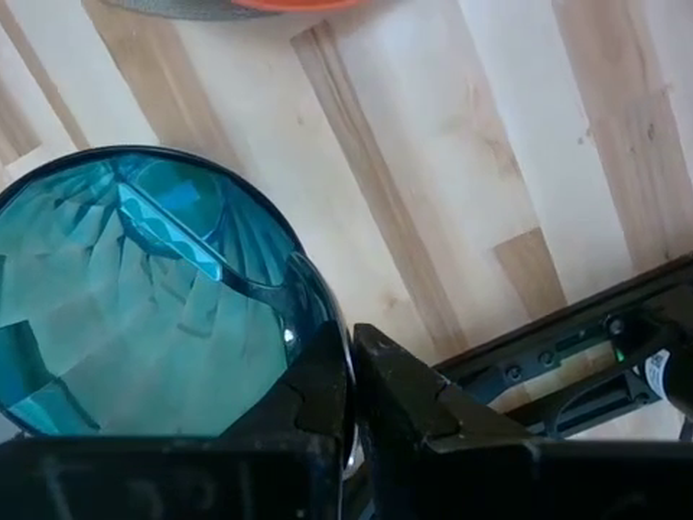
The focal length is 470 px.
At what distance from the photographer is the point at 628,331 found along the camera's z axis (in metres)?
0.28

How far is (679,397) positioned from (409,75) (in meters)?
0.21

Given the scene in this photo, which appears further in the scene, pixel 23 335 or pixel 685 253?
pixel 685 253

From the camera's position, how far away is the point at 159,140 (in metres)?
0.26

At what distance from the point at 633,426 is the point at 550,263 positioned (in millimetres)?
127

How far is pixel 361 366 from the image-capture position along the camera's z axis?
0.291 feet

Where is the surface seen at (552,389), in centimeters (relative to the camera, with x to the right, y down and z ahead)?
(12.4, 7.9, 29.5)

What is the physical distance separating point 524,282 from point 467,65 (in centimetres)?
12.9

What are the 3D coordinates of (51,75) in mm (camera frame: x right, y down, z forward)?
(-165, -103, 247)

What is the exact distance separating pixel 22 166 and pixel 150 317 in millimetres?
202

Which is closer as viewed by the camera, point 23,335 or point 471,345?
point 23,335

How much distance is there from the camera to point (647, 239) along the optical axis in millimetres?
286

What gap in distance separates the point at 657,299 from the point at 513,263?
79 mm

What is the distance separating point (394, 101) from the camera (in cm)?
25.9

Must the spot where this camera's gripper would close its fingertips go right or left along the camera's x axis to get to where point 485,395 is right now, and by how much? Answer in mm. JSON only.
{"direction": "right", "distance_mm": 78}

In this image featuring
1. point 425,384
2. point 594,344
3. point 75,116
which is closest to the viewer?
point 425,384

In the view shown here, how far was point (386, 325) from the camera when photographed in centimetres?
29.3

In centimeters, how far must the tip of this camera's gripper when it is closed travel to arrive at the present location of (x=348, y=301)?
17.9

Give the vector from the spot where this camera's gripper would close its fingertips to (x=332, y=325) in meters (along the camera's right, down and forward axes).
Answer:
(-0.005, -0.005, -0.007)

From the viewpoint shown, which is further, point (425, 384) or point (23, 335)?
point (23, 335)

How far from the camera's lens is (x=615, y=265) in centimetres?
28.9

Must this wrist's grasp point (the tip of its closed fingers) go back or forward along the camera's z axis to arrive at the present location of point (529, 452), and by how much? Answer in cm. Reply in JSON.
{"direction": "back", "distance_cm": 7.2}

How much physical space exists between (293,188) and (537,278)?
0.15m

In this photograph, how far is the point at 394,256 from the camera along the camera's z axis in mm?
282

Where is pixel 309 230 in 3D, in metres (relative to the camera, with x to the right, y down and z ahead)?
(-0.022, -0.017, 0.276)

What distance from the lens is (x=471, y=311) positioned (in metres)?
0.29

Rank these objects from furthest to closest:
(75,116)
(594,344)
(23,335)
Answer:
(594,344), (75,116), (23,335)
